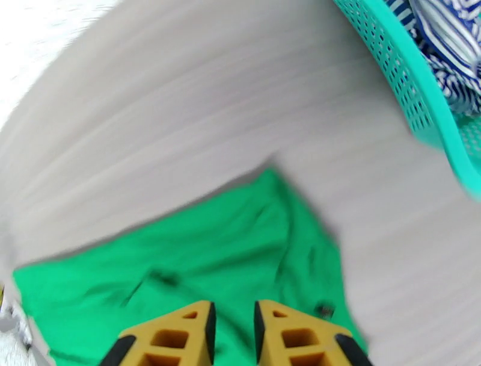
How far does the green cloth located at (249, 244) lie from the point of view of this shot?
A) 371mm B) 125mm C) 639mm D) 216mm
Answer: D)
left or right for the basket located at (403, 51)
A) right B) left
Answer: A)
Looking at the wrist camera feed, what's the up/down separation between the basket located at (403, 51) and the gripper's pointing line?
A) up by 102mm B) down by 102mm
Answer: A)
With 20mm more along my pointing direction, would I still be short of the basket located at (403, 51)?
A) No B) Yes
Answer: B)
How far to the left or right of where the gripper is pointing is the green cloth located at (249, 244) (millimeters)?
Answer: Right by 7mm.
